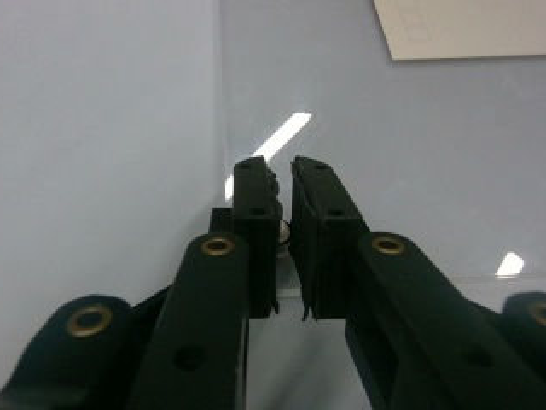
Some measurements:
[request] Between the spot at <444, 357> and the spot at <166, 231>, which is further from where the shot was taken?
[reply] spot at <166, 231>
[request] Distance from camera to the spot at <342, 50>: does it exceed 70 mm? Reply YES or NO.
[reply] YES
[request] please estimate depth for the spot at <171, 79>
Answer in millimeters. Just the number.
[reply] 146
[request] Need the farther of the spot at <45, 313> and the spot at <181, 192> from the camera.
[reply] spot at <181, 192>
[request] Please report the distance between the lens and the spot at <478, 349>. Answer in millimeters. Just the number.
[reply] 55
